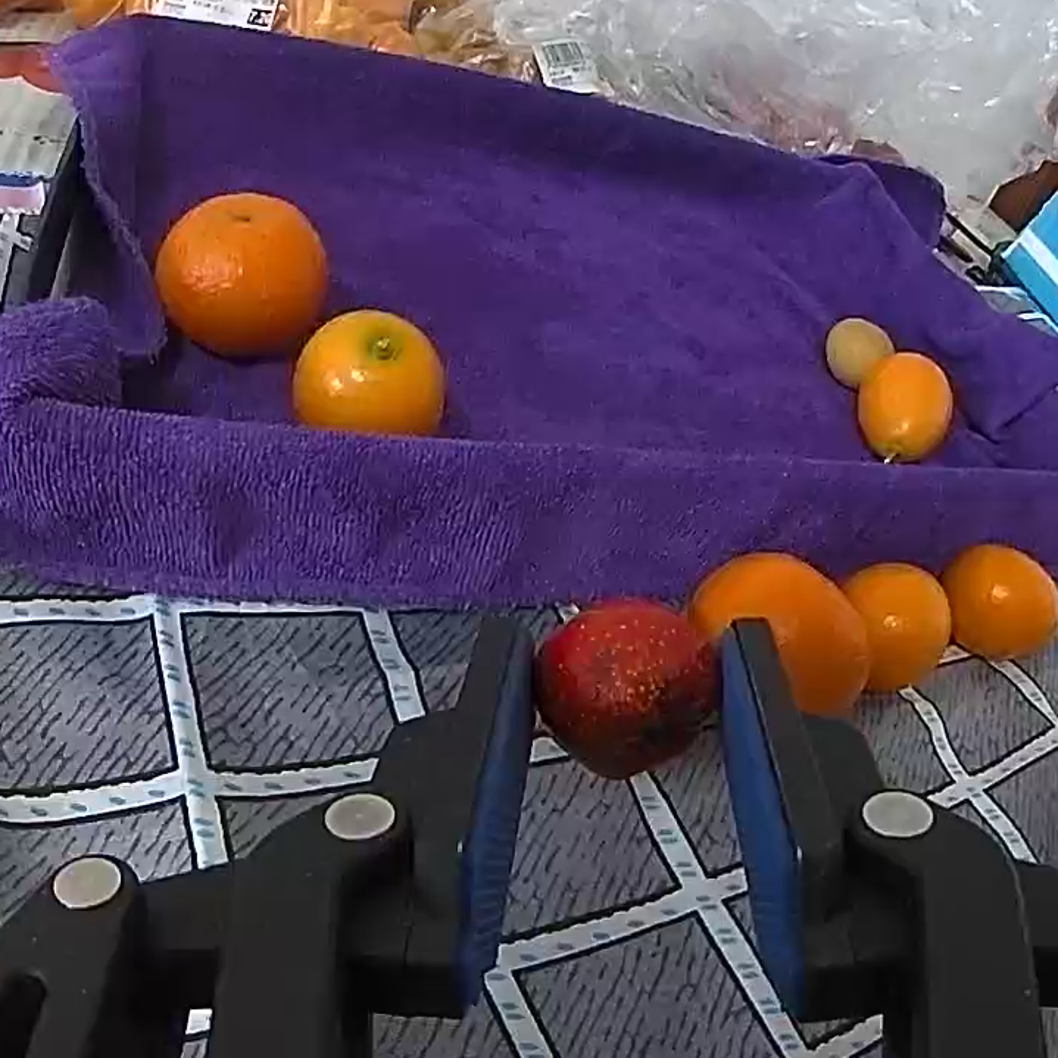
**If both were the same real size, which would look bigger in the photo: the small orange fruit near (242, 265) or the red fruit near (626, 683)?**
the red fruit

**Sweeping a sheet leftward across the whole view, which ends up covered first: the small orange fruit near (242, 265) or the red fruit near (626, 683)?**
the red fruit

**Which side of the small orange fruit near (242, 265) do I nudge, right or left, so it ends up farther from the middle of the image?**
right

